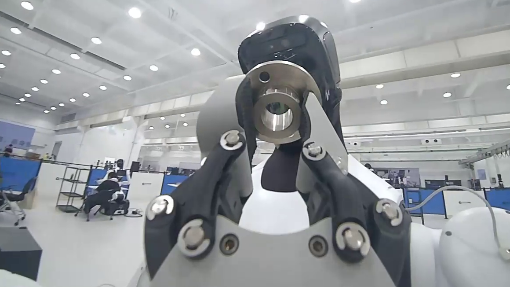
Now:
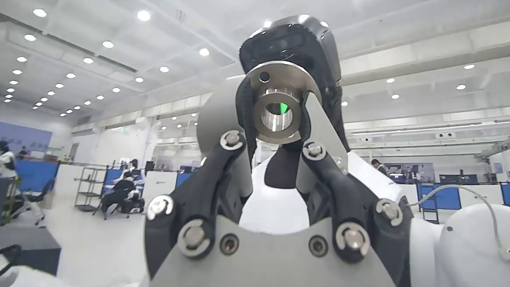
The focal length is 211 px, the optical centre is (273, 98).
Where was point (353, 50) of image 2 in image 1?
[343, 55]
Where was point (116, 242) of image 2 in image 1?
[99, 245]
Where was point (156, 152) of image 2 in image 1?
[142, 153]
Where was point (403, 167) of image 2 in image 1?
[390, 172]
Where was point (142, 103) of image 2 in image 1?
[130, 101]
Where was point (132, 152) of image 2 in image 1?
[118, 152]
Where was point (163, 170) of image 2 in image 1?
[149, 171]
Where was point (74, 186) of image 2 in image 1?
[56, 186]
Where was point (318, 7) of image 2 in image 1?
[313, 11]
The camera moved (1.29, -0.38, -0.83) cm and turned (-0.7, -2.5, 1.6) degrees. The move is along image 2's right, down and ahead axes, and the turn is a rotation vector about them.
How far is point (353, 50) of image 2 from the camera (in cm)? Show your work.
In image 1: (343, 55)
Lens distortion: small
Corrected for the turn = (343, 55) rotated by (0.7, 2.5, -1.6) degrees = (352, 50)
Parallax in x = 352 - 353 = -1 px, too small to triangulate
Estimated depth ≈ 569.8 cm
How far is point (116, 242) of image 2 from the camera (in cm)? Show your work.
In image 1: (99, 245)
Lens distortion: too large to triangulate
Estimated depth ≈ 295.1 cm
